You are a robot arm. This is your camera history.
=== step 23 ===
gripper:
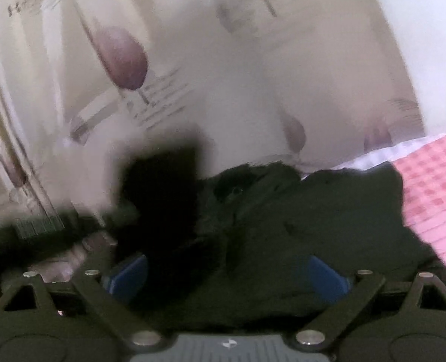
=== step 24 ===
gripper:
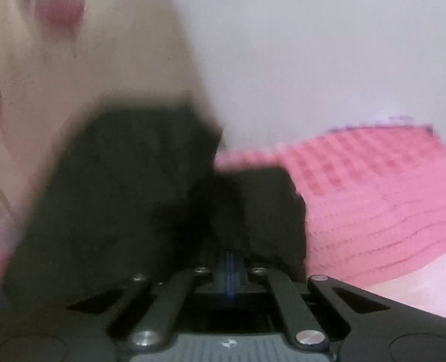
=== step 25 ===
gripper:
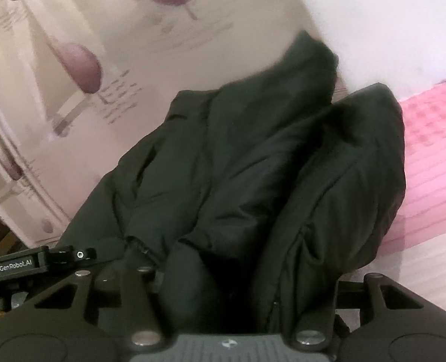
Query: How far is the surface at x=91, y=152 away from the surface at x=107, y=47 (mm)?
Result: 338
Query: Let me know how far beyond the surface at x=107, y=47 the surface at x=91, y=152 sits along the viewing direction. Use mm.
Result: 246
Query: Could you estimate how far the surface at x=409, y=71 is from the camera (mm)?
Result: 398
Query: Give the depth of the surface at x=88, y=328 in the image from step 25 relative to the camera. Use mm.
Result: 54
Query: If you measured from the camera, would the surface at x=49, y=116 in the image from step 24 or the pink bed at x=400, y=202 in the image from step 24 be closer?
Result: pink bed at x=400, y=202 in the image from step 24
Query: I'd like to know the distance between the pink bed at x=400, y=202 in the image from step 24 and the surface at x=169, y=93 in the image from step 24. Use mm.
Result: 380
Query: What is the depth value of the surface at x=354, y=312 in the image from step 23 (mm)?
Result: 61
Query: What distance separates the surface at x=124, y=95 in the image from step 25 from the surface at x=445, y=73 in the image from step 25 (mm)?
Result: 648
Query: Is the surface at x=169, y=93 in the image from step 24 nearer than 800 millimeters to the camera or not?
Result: yes
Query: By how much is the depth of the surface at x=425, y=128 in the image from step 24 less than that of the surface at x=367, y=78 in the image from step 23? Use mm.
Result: 54
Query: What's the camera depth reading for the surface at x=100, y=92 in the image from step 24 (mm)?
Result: 442
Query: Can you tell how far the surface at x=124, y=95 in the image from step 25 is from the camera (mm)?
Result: 552
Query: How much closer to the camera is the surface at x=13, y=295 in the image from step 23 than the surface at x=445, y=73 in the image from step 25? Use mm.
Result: 301
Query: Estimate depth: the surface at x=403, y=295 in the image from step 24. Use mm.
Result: 149
